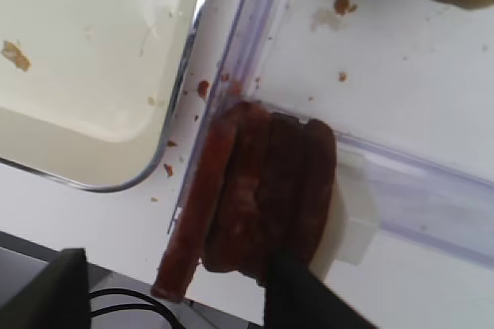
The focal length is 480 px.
Query: Give me the range from the camera to the tray @ (101, 6). Give it in mm.
Result: 184
Query: Aligning with the tray @ (101, 6). Lateral correction? Vertical correction, in mm?
Result: left: 28, up: 58
